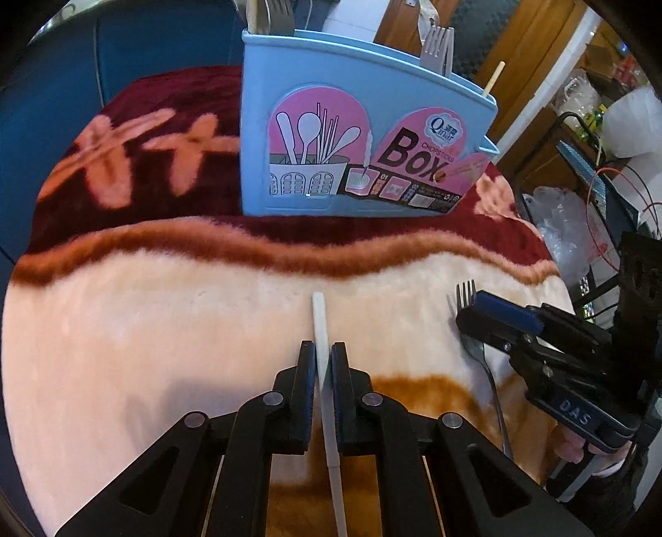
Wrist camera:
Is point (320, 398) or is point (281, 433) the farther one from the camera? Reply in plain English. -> I'd go with point (320, 398).
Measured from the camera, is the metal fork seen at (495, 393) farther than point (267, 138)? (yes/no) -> Yes.
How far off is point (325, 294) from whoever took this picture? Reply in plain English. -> Roughly 13.7 centimeters from the viewpoint.
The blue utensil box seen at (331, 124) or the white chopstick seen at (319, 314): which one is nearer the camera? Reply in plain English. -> The blue utensil box sits closer.
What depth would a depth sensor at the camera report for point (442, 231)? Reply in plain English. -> About 19.0 centimeters from the camera.
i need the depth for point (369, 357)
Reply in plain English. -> Roughly 12.9 centimeters from the viewpoint.
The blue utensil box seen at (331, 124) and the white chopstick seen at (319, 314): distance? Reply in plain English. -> roughly 9.5 centimeters
